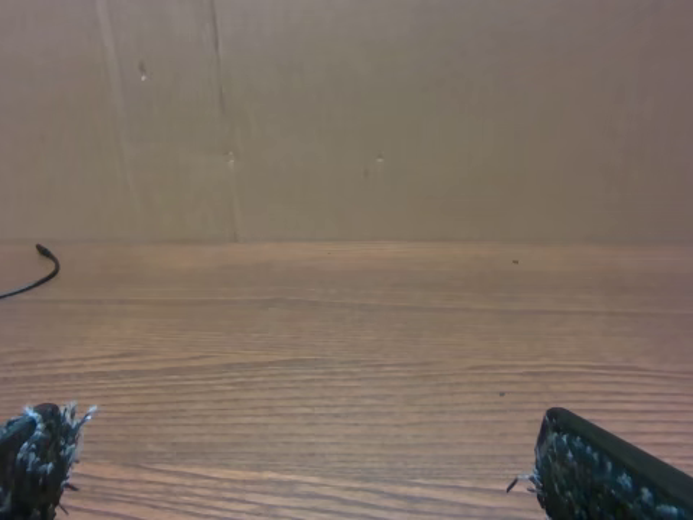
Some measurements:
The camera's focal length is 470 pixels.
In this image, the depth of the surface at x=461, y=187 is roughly 24.0in.
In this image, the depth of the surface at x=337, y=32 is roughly 21.2in.
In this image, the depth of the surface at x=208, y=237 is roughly 25.5in.
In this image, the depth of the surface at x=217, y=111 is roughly 22.8in.
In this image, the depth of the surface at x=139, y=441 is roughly 12.8in.
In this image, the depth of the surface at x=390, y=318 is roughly 18.4in.
